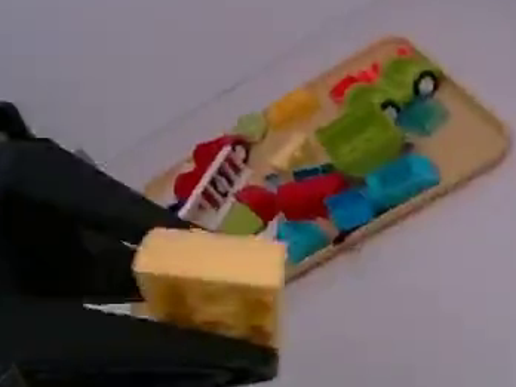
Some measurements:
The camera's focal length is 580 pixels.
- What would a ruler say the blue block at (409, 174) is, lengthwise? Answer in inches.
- Approximately 2.4 in
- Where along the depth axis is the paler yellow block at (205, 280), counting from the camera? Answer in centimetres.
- Approximately 12.8 cm
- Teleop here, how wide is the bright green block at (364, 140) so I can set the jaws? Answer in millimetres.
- Approximately 62 mm
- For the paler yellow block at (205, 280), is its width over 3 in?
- No
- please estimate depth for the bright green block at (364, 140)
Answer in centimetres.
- Approximately 53.7 cm
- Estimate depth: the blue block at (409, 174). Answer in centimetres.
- Approximately 48.1 cm
